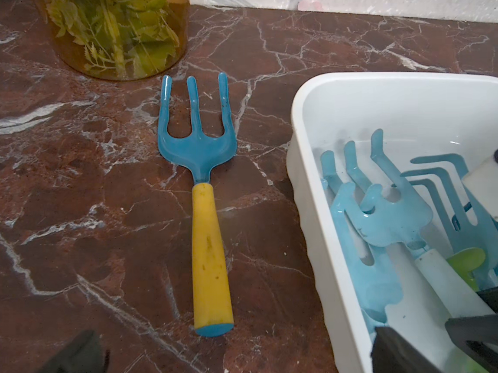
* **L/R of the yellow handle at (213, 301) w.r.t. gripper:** Left
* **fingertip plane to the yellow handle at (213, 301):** 7 cm
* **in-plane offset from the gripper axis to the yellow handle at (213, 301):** Left by 1 cm, then down by 6 cm
